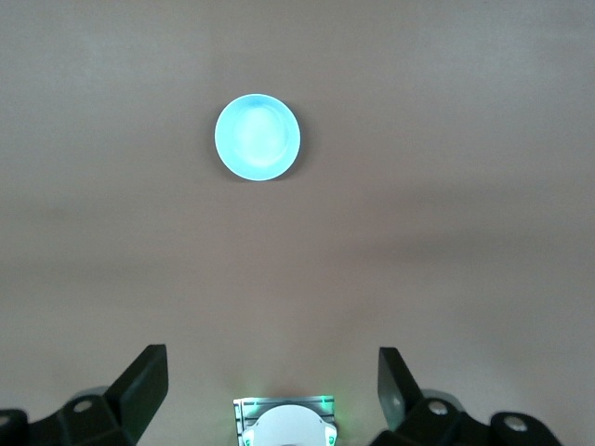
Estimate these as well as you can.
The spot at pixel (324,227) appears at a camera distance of 23.6 in.
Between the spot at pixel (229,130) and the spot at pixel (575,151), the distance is 21.7 in.
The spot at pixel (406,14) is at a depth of 19.9 in.
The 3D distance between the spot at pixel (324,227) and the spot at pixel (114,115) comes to 14.4 in.
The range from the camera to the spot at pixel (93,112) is 21.0 in.
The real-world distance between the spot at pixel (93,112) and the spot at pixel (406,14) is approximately 18.8 in.
